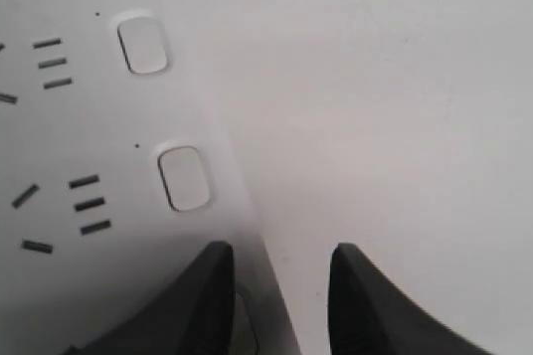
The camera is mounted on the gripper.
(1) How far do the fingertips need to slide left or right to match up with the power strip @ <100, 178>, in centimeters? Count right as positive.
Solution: -4.5
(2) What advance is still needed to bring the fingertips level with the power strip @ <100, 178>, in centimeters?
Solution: 1.5
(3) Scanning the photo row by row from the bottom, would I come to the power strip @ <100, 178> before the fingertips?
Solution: no
